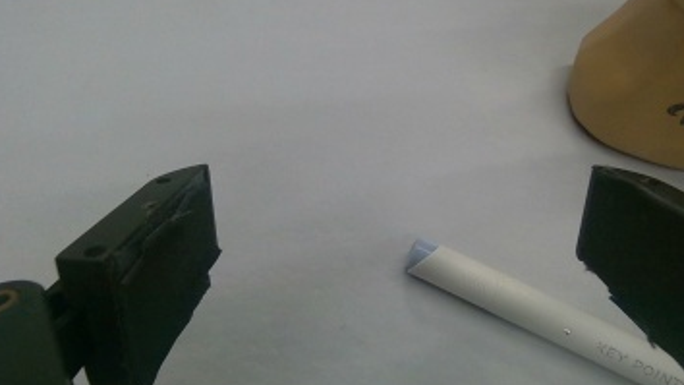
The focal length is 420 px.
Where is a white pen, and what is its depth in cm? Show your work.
Pixel: (497, 293)
Edge pixels: (575, 353), (591, 318)
Size in pixels = sqrt((591 - 575)^2 + (353 - 318)^2) = 38 px
Real size ≈ 1.2 cm
Distance = focal length * real size / size in pixels = 420 * 1.2 / 38 = 13.3 cm
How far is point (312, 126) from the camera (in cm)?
16.9
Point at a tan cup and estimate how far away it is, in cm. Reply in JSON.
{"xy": [665, 89], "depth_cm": 15.6}
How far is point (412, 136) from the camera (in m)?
0.175
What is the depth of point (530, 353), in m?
0.133
